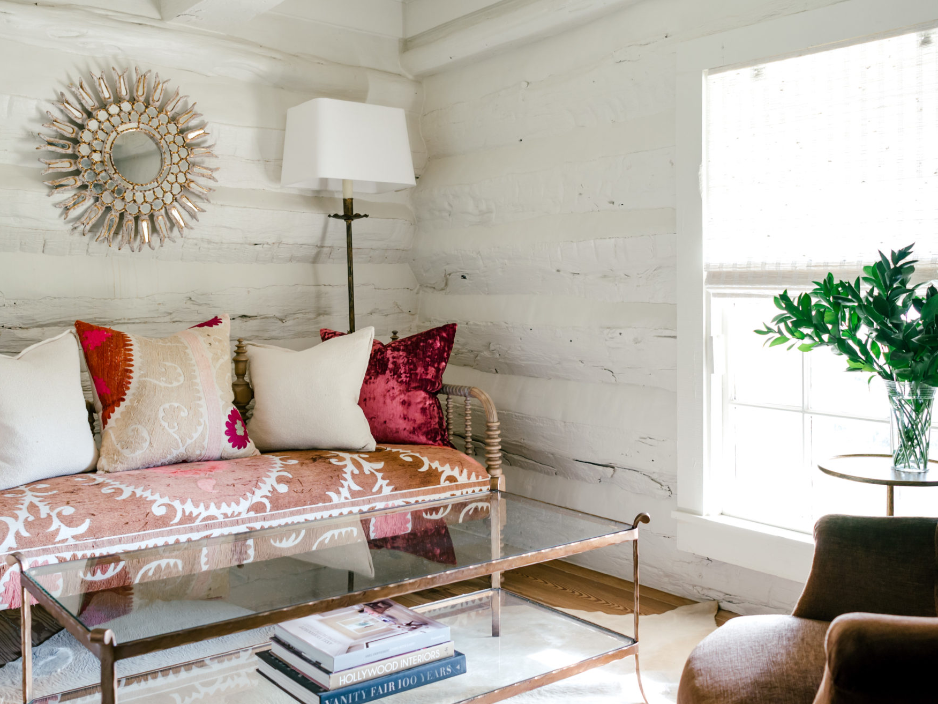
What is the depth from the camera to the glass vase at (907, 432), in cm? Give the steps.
Opposite edges: (911, 381), (907, 473)
Actual size parallel to the image plane ≈ 22.4 cm
Apparent size = √((911 - 907)² + (473 - 381)²) = 92 px
Focal length ≈ 910 px
Distance from the camera = focal length · actual size / apparent size = 910 · 22.4 / 92 = 221.6 cm
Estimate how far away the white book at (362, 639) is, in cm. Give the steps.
Opposite edges: (276, 628), (449, 640)
Actual size parallel to the image plane ≈ 37.8 cm
Apparent size = √((449 - 276)² + (640 - 628)²) = 173 px
Distance from the camera = focal length · actual size / apparent size = 910 · 37.8 / 173 = 198.8 cm
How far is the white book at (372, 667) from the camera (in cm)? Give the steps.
Opposite edges: (270, 648), (453, 653)
Actual size parallel to the image plane ≈ 38.7 cm
Apparent size = √((453 - 270)² + (653 - 648)²) = 183 px
Distance from the camera = focal length · actual size / apparent size = 910 · 38.7 / 183 = 192.4 cm
